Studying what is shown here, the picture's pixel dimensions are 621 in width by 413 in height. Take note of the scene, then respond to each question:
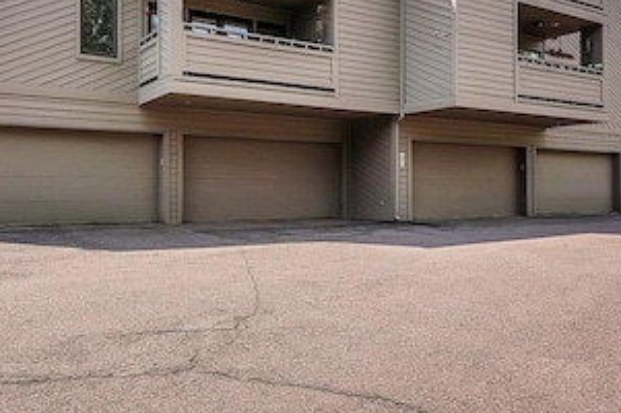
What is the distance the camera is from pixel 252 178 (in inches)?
604

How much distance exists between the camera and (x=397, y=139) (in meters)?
15.9

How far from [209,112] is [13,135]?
4456 millimetres

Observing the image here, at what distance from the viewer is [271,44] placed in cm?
1323

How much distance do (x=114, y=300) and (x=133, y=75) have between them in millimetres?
8216

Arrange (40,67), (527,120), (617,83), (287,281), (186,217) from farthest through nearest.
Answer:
1. (617,83)
2. (527,120)
3. (186,217)
4. (40,67)
5. (287,281)

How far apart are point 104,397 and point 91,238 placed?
752 cm

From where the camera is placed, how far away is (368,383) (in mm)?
4251

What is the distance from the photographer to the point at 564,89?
16735 millimetres

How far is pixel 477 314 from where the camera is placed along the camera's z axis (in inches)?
244

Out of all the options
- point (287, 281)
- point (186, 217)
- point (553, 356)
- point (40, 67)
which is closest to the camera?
point (553, 356)

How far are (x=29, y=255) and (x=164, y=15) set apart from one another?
5.71 metres

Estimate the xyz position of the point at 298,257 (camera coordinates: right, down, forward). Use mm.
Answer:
(-228, 748, 9231)

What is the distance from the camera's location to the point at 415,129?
16317 mm

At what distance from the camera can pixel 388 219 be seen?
15.9m

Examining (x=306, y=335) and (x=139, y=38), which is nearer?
(x=306, y=335)

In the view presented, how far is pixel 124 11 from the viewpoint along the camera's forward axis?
13.0 metres

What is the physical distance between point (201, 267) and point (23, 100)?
6385 mm

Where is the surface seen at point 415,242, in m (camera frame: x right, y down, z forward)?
(1.85, 0.63, 11.42)

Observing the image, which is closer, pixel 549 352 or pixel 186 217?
pixel 549 352

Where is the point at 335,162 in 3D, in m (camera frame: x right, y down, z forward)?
(0.62, -1.26, 17.01)

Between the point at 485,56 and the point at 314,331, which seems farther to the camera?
the point at 485,56

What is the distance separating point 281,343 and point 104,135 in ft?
31.3
